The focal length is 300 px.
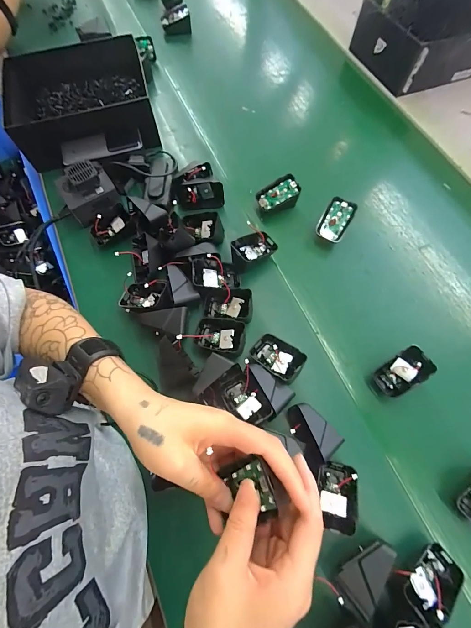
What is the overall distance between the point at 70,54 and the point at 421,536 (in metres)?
0.914

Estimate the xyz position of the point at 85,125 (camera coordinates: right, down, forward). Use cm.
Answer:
(-26.6, -33.0, 54.8)

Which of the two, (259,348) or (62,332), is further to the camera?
(259,348)

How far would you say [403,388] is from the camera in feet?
1.252

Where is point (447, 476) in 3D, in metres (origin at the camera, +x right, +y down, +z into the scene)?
(0.266, 0.205, 0.372)

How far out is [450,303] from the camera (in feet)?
1.520

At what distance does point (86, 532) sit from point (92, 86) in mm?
706

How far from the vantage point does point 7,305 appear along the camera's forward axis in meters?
0.298

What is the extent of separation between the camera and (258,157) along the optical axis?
1.338 m

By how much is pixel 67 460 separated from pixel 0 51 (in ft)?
2.970

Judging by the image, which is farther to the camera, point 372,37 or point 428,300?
point 372,37

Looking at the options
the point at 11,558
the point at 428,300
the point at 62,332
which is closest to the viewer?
the point at 11,558

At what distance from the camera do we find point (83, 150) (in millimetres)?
499

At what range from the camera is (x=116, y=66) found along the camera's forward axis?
1.890 feet

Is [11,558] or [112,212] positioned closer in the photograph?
[11,558]

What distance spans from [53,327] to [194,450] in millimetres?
195

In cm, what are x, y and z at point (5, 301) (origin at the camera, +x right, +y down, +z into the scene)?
(-22.5, -1.0, 29.7)

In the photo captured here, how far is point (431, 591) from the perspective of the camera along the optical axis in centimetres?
29.8

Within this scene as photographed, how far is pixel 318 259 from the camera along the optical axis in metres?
0.509

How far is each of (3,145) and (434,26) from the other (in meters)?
0.971

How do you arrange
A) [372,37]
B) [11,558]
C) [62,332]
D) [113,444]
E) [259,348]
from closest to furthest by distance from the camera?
1. [11,558]
2. [62,332]
3. [113,444]
4. [259,348]
5. [372,37]

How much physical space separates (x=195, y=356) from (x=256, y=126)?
3.792 feet

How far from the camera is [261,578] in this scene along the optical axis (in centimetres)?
18.7
